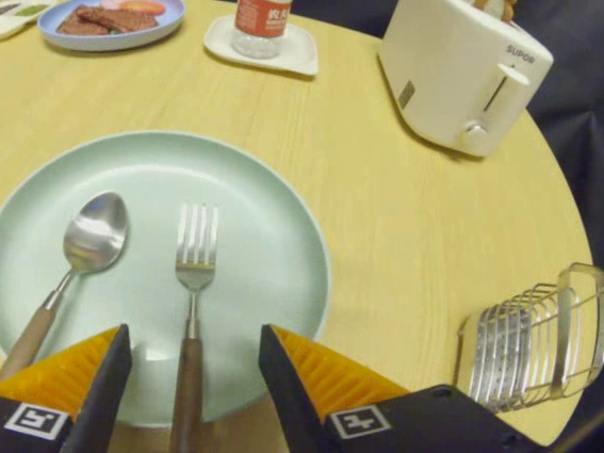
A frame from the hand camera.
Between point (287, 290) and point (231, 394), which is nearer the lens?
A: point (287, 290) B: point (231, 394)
B

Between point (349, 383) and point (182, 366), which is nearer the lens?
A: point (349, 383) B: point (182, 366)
A

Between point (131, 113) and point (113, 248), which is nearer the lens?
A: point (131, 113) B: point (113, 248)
B

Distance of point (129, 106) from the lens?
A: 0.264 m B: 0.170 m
A

